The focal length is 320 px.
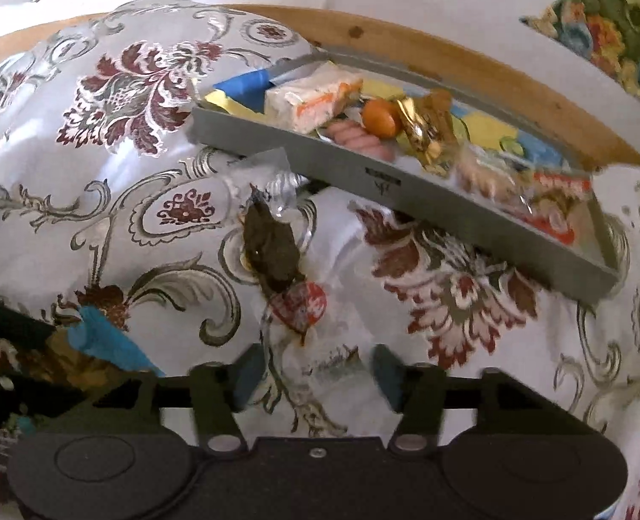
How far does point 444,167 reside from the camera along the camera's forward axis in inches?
9.01

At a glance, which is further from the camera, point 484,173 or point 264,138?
point 264,138

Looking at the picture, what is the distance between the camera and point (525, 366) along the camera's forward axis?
14.7 cm

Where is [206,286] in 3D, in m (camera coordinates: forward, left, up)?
(0.167, 0.063, -0.014)

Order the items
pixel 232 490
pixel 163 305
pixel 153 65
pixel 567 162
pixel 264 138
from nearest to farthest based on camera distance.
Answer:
pixel 232 490 → pixel 163 305 → pixel 264 138 → pixel 153 65 → pixel 567 162

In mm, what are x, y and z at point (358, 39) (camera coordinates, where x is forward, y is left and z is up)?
(359, -53, 305)

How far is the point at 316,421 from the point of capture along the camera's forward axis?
0.144 meters

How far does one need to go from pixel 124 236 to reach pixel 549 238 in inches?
10.47

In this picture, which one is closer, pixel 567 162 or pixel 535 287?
pixel 535 287

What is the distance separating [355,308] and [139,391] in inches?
4.76

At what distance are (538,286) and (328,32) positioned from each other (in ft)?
1.361

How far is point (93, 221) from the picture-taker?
0.208 meters

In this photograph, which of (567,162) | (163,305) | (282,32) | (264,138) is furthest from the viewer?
(282,32)

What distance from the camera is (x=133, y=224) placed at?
18.4cm

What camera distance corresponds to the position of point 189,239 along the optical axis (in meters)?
0.179

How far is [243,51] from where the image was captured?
0.300 m

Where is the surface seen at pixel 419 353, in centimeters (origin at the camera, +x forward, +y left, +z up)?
(15.6, -5.2, -4.8)

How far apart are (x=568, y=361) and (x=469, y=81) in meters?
0.344

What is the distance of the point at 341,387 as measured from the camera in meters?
0.153

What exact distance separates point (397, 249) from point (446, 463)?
14.9 centimetres

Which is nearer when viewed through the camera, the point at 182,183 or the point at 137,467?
the point at 137,467

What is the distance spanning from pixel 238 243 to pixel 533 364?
0.185 m

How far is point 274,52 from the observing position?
1.042ft
